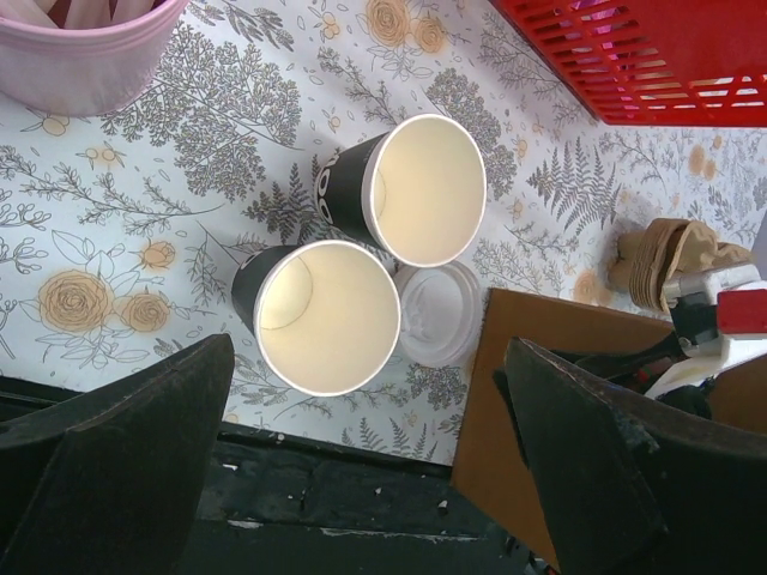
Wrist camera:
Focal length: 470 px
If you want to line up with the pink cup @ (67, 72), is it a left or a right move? left
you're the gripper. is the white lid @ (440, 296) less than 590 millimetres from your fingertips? yes
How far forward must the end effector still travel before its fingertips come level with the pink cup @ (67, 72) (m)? 0.099
